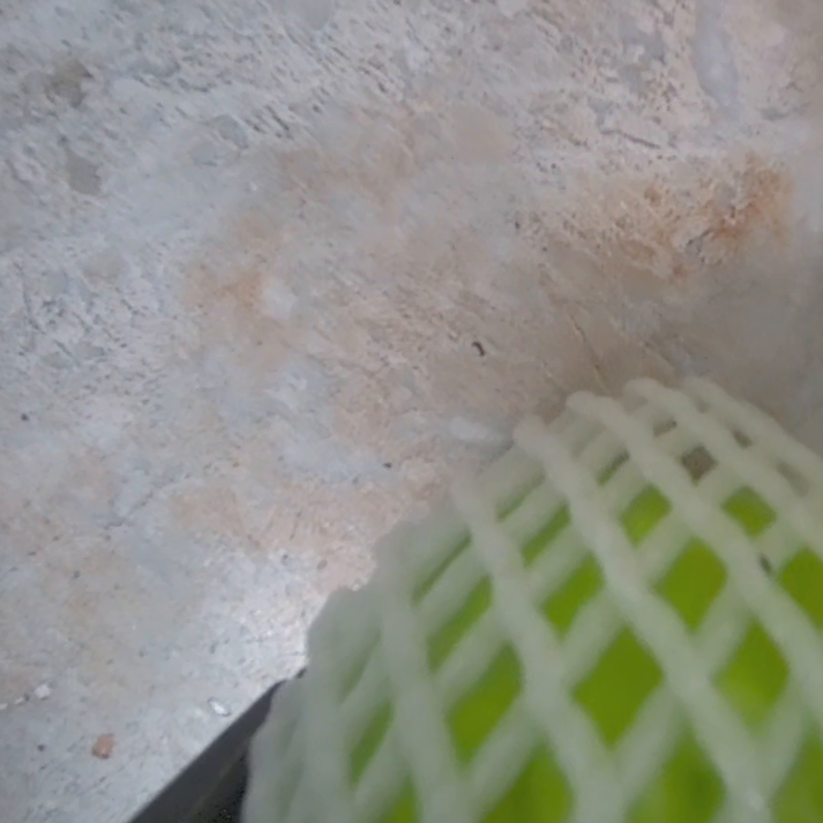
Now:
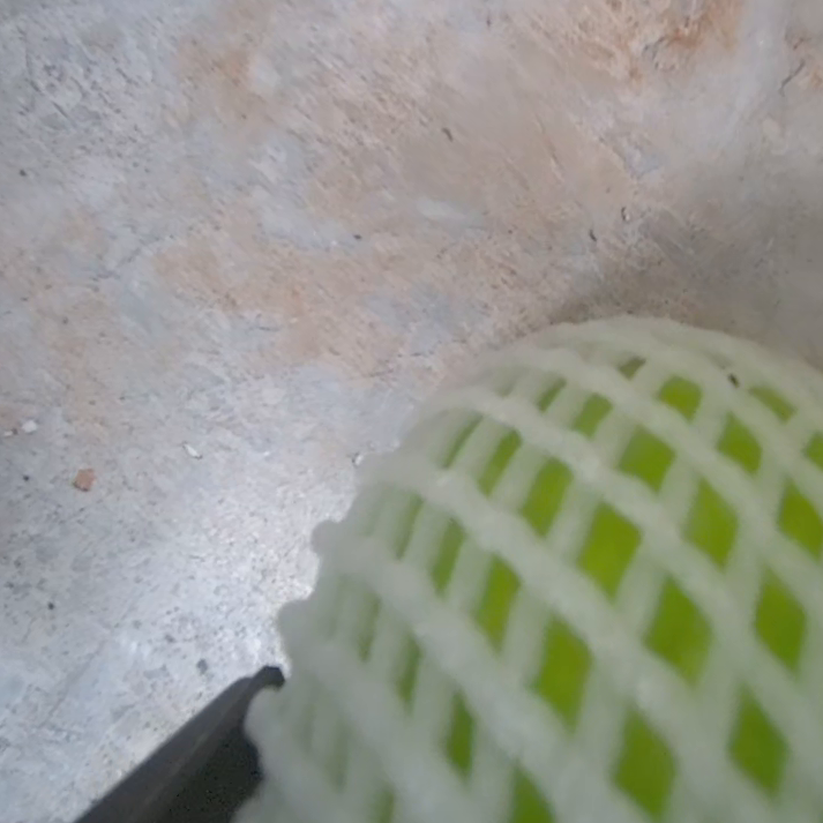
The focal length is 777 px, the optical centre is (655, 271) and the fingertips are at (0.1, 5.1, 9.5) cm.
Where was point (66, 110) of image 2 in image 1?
[68, 347]
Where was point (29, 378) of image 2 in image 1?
[40, 638]
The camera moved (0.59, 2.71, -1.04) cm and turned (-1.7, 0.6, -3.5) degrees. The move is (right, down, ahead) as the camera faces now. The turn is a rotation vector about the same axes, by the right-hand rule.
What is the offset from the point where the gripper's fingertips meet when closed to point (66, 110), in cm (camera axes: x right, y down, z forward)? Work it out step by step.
Match in image 1: (68, 347)
Lens distortion: small, but non-square pixels can throw off triangulation
Estimated depth ≈ 12.9 cm
Right of the camera ≈ -9.8 cm
Down from the camera ≈ -2.5 cm
Offset = (right, down, depth) - fingertips = (-9.8, -2.5, 12.9) - (0.1, 5.1, 9.5) = (-9.9, -7.6, 3.4) cm
If I closed now, would that point be between the fingertips? no
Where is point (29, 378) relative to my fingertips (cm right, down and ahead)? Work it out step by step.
Match in image 1: (40, 638)
Lens distortion: small
Corrected for the turn = (40, 638) rotated by (1.7, -0.6, 3.5) degrees = (14, 575)
Shift in y = 575 - 378 = 197 px
Pixels from centre = 575 - 271 = 304 px
Depth = (focal length × move down - pixels from centre × move ahead) / shift = (777 × 2.71 - 304 × (-1.04)) / 197 = (2105.67 - (-316.16)) / 197 = 2421.83 / 197 = 12.3 cm
Right of the camera ≈ -9.9 cm
Down from the camera ≈ 1.5 cm
Offset = (right, down, depth) - fingertips = (-9.9, 1.5, 12.3) - (0.1, 5.1, 9.5) = (-10.0, -3.6, 2.8) cm
If I closed now, would that point be between the fingertips? no
